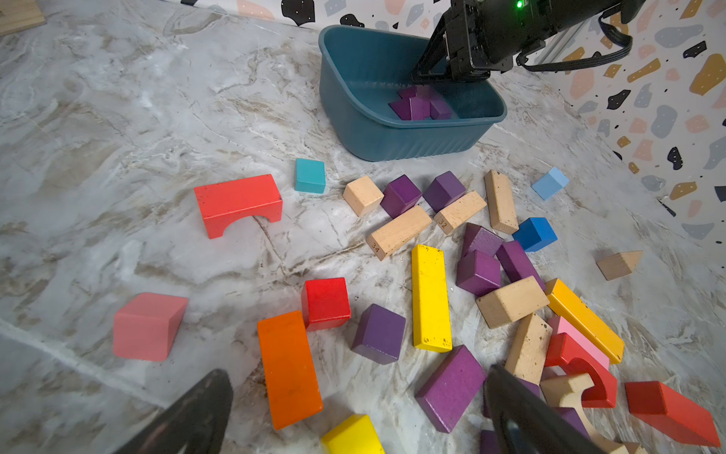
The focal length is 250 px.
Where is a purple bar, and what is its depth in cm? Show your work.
Pixel: (444, 398)
Edges: (429, 418), (476, 359)
Apparent size = √((476 − 429)² + (418 − 359)²) = 75 px
True size ≈ 5.8 cm
Distance from the camera = focal length × true size ÷ apparent size = 250 × 5.8 ÷ 75 = 19.3 cm
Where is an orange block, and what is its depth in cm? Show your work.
Pixel: (293, 391)
Edges: (265, 375), (313, 364)
Apparent size = √((313 − 265)² + (375 − 364)²) = 49 px
True size ≈ 2.8 cm
Distance from the camera = focal length × true size ÷ apparent size = 250 × 2.8 ÷ 49 = 14.3 cm
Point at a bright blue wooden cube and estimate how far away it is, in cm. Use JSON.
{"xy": [535, 235], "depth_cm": 29.4}
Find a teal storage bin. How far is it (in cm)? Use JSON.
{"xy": [369, 59], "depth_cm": 34.1}
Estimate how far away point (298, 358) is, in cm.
15.9
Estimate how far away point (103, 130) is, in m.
0.216
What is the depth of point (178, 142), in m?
0.233
